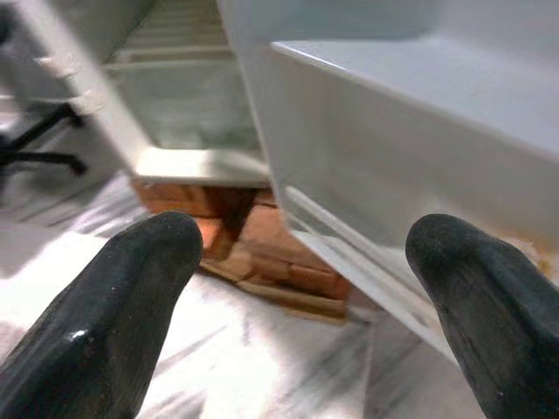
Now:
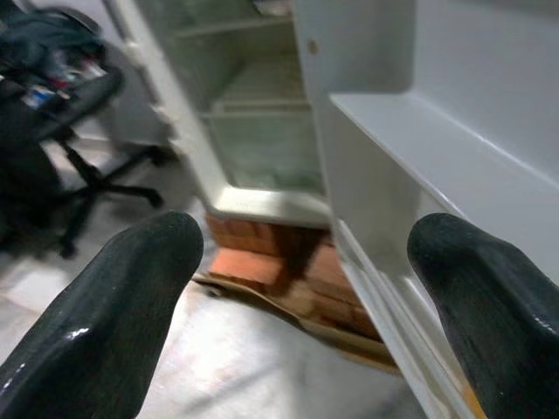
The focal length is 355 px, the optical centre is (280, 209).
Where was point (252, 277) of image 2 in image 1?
hidden
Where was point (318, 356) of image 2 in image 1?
[261, 315]
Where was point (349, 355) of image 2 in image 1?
[292, 311]
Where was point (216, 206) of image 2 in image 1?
[140, 170]
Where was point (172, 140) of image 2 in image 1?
[73, 99]
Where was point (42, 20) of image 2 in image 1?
out of view
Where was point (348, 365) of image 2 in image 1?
[291, 320]
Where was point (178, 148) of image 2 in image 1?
[82, 108]
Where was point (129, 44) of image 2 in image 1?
out of view
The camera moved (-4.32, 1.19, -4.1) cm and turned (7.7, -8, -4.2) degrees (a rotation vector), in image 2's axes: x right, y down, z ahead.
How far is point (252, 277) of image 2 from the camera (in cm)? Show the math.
In image 1: hidden, so can't triangulate
Depth by eye ≈ 94.2 cm
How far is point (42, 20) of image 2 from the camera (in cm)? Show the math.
In image 1: out of view, so can't triangulate
Depth by eye ≈ 109.9 cm
